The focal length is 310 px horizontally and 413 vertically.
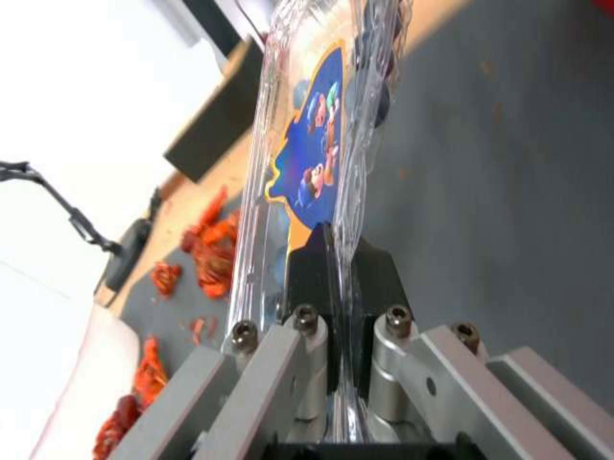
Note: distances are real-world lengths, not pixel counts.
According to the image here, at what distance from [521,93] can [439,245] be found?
112 millimetres

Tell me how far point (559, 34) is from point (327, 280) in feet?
0.86

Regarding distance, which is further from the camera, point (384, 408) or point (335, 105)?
point (335, 105)

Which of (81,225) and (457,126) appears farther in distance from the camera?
(81,225)

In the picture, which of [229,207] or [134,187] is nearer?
[229,207]

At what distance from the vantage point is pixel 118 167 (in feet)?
2.53

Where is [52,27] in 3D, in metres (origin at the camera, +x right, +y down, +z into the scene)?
(-0.485, -0.291, 0.578)

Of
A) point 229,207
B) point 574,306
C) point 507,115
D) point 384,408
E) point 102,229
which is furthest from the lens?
point 102,229

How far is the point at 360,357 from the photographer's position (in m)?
0.10

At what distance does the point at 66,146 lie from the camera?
2.437 ft

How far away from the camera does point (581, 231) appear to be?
0.563 ft

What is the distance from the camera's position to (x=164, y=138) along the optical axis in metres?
0.69

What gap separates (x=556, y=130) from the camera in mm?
207

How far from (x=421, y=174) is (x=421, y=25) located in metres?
0.19

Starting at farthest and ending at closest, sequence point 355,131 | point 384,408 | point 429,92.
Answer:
point 429,92, point 355,131, point 384,408

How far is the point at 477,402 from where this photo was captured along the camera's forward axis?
0.06m

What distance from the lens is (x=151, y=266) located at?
662 mm

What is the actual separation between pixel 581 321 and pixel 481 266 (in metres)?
0.06

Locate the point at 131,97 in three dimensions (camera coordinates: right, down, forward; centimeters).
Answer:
(-37.4, -21.3, 64.6)

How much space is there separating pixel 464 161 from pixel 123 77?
0.66 meters

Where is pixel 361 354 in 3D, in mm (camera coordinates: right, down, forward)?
(16, 28, 96)

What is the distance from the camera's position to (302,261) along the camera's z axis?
112mm

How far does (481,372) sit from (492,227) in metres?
0.17
